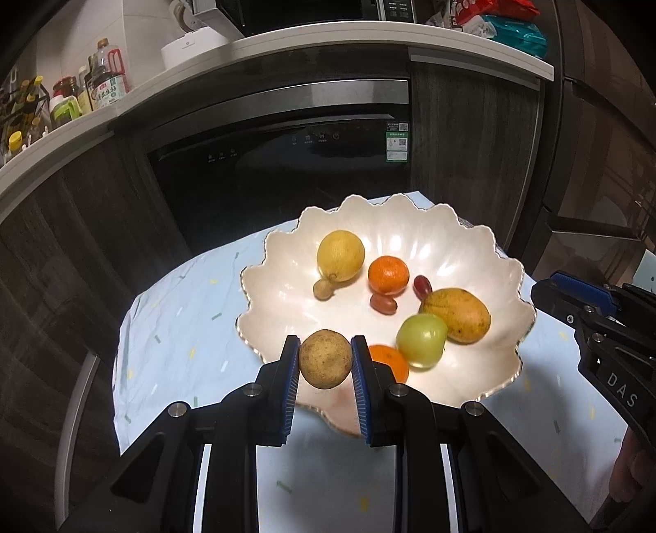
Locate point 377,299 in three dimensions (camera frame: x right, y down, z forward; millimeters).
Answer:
(55, 21, 257)

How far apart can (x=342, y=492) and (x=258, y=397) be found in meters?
0.157

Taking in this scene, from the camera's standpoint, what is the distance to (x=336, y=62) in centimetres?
31.6

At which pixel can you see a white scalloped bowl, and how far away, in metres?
(463, 233), 0.266 metres

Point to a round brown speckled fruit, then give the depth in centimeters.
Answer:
(325, 360), 10.3 centimeters

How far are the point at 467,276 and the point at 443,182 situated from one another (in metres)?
0.312

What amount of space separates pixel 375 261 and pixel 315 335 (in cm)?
17.2

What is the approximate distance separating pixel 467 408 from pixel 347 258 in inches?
8.43

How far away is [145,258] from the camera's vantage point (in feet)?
1.666

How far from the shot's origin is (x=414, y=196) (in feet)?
1.334

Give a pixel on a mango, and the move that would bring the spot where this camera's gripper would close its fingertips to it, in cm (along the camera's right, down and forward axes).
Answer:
(458,314), offset (12.4, -0.2, 7.7)

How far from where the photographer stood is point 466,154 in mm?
419

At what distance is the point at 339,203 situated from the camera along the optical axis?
0.538 m

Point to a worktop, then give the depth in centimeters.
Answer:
[176, 328], 27.6 centimeters

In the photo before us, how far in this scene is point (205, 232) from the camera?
602mm

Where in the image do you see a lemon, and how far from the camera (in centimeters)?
(340, 256), 26.5 centimeters

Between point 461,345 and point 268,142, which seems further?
point 268,142

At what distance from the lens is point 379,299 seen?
0.841 ft

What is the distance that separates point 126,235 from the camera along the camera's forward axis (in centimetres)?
43.9

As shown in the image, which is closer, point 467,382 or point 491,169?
point 467,382

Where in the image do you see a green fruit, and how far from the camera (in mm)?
[421, 340], 190 mm

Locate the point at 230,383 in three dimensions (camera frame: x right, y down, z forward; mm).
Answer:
(-94, 104, 224)

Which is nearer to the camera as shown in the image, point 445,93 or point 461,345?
point 461,345
